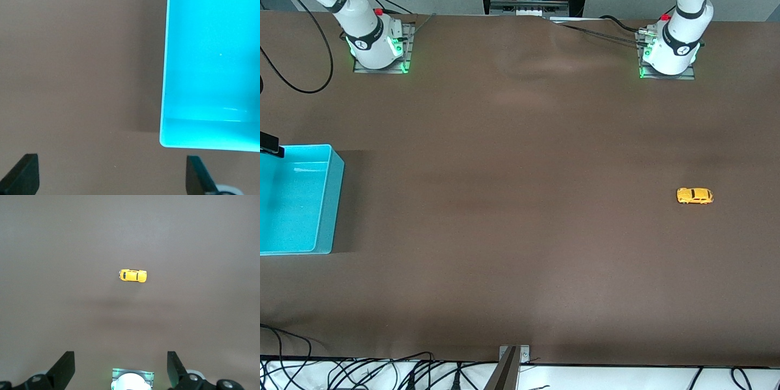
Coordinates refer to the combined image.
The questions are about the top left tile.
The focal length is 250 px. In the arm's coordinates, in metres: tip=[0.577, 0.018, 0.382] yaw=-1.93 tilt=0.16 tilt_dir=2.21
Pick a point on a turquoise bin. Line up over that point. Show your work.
Turquoise bin: at (227, 137)
Where the gripper would land: (140, 52)
Error right in the picture ≈ 0.177 m
Error up in the picture ≈ -0.159 m
Picture right, in the arm's axes = (cos(yaw), sin(yaw)) = (cos(-1.93), sin(-1.93)) = (-0.352, -0.936)
Picture up, in the arm's axes = (-sin(yaw), cos(yaw)) = (0.936, -0.352)
Move = error right * picture right + error up * picture up = 0.177 * (-0.352, -0.936) + (-0.159) * (0.936, -0.352) = (-0.211, -0.110) m
Target = tip + move = (0.577, 0.018) + (-0.211, -0.110) = (0.366, -0.092) m
Distance to move = sqrt((-0.211)^2 + (-0.110)^2) = 0.238 m
Already lined up (within 0.02 m)? 0.238 >= 0.02, so no
